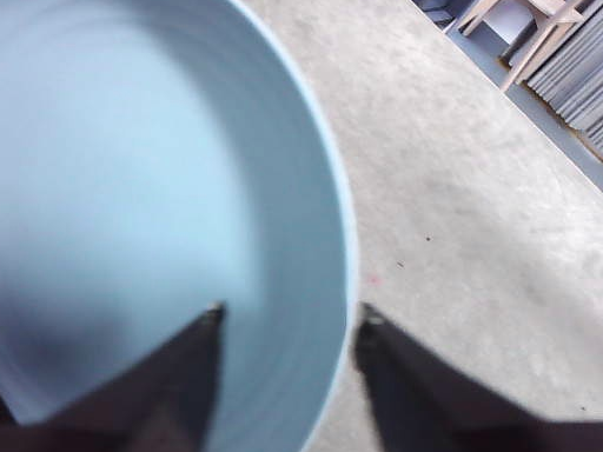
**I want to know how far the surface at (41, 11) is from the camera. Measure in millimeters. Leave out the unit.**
194

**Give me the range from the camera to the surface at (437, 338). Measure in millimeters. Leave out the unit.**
402

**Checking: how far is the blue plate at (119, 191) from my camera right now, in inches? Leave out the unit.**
7.7

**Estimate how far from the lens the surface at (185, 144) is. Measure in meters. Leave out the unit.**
0.190

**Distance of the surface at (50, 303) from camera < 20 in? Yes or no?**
yes

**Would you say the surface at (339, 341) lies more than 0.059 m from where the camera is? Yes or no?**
yes

